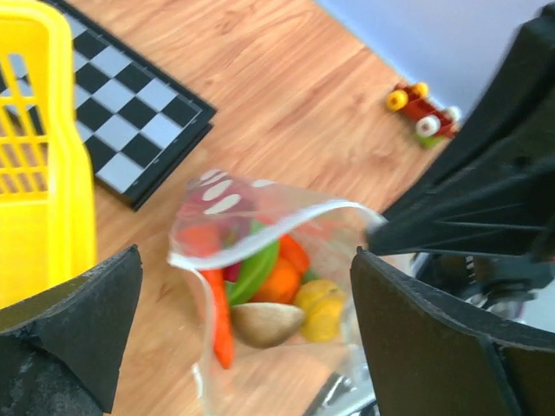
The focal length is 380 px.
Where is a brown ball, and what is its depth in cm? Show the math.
Position in the image: (264, 322)
Edge pixels: (267, 302), (267, 347)
Apparent size = 347 − 302 = 45 px
Real size ≈ 4.1 cm
Depth = focal length × real size ÷ apparent size = 380 × 4.1 ÷ 45 = 34.6 cm
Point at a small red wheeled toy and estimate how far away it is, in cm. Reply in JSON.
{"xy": [421, 108], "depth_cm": 55.3}
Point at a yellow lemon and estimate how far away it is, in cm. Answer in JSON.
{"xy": [323, 305], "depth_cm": 35.3}
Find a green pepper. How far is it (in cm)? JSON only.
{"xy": [253, 273], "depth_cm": 33.4}
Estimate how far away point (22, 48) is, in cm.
23.7
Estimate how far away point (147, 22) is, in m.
0.534
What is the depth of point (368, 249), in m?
0.197
